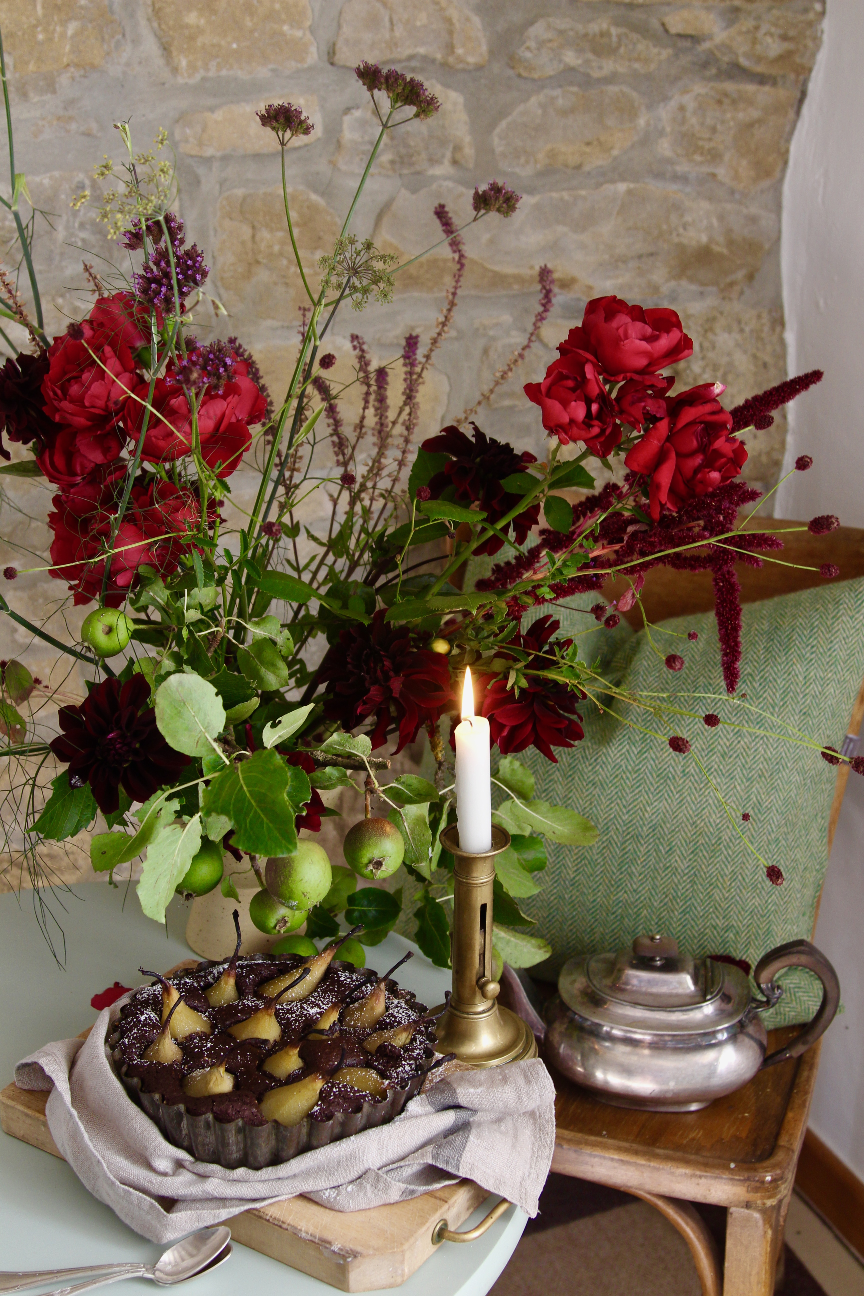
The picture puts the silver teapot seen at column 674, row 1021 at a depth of 1139 mm.
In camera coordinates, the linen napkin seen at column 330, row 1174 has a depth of 904 mm.
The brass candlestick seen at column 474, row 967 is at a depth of 1003 mm.
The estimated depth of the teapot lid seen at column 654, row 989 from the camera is 1152 mm.
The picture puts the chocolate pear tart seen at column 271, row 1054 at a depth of 946 mm.
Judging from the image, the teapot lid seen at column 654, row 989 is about 146 mm long.
